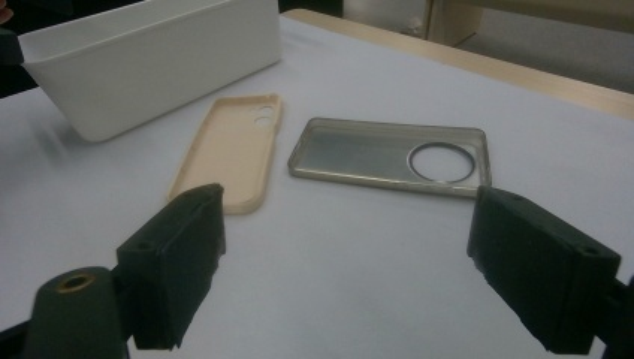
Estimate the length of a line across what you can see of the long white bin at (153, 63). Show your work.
Physical size: about 25.8 cm
Edge pixels: (46, 91), (279, 27)
Apparent size = sqrt((279 - 46)^2 + (91 - 27)^2) = 242 px
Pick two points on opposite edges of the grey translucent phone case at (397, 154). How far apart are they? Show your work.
Physical size: about 17.4 cm
Edge pixels: (296, 144), (490, 165)
Apparent size = sqrt((490 - 296)^2 + (165 - 144)^2) = 195 px
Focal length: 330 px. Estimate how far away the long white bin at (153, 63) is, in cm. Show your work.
Distance = focal length * physical size / apparent size = 330 * 25.8 / 242 = 35.2 cm
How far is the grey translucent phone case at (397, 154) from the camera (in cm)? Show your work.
Distance = focal length * physical size / apparent size = 330 * 17.4 / 195 = 29.4 cm
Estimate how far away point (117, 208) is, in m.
0.276
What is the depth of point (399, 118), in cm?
33.7
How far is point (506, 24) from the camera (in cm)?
216.9
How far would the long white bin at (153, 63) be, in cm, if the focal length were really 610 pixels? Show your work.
Distance = focal length * physical size / apparent size = 610 * 25.8 / 242 = 65.0 cm
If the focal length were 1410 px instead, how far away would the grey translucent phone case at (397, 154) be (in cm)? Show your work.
Distance = focal length * physical size / apparent size = 1410 * 17.4 / 195 = 125.8 cm
